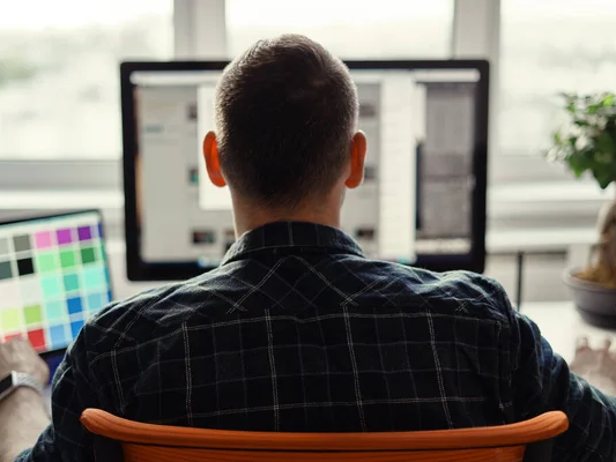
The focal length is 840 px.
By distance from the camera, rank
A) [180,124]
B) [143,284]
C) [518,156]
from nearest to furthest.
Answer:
[180,124]
[143,284]
[518,156]

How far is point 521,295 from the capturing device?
1791 mm

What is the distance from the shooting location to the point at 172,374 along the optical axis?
2.55 feet

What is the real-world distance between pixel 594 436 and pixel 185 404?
1.45 feet

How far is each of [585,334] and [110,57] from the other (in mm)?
1211

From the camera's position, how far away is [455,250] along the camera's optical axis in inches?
57.0

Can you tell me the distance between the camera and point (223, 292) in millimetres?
808

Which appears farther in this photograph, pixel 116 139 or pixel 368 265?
pixel 116 139

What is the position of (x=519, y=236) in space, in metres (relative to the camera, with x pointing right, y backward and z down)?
(0.47, -1.87, 0.01)

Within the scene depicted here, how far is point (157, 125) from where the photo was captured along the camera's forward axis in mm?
1361

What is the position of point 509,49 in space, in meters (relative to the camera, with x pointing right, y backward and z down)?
(0.49, -2.03, -0.44)

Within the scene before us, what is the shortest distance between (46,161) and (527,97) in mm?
1173

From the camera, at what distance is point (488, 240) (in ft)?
6.00

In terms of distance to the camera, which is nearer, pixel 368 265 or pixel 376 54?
pixel 368 265

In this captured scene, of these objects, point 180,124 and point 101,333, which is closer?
point 101,333

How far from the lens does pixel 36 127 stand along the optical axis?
199 centimetres

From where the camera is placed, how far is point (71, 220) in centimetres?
134

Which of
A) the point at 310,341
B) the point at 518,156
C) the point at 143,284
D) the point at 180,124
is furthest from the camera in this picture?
the point at 518,156

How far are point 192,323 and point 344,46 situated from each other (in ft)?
4.35

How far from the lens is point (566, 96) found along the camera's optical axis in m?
1.54

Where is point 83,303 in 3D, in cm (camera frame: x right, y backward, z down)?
(-36, -135, 12)

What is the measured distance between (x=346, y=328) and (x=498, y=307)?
164 millimetres

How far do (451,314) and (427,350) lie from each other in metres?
0.05
